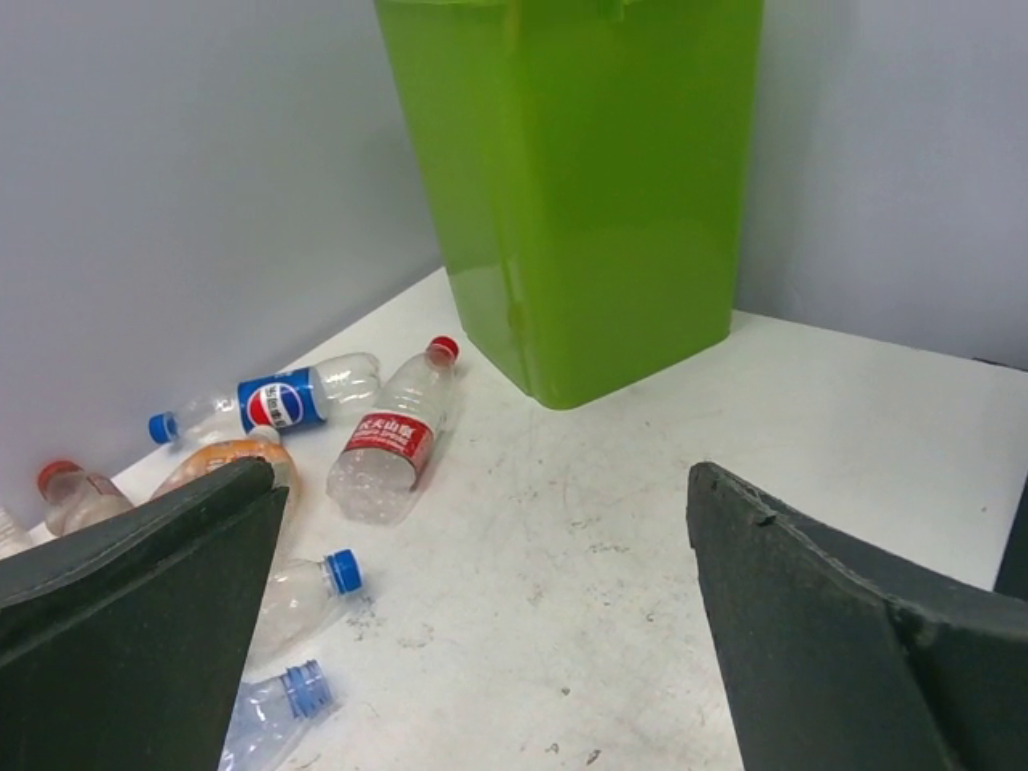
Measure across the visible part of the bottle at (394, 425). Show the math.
Actual size ≈ 6.1 cm
Opposite edges: (370, 413), (432, 444)
Size in pixels = sqrt((432 - 370)^2 + (444 - 413)^2) = 69 px
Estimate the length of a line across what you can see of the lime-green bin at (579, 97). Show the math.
Actual size ≈ 29.8 cm
Opposite edges: (429, 203), (741, 203)
Size in pixels = 741 - 429 = 312 px
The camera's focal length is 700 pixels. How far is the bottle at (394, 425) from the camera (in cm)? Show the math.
Distance = focal length * actual size / size in pixels = 700 * 6.1 / 69 = 61.9 cm
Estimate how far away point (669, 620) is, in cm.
46.9
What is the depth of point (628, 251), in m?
0.60
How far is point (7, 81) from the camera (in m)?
0.55
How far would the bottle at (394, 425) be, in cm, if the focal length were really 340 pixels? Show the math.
Distance = focal length * actual size / size in pixels = 340 * 6.1 / 69 = 30.1 cm
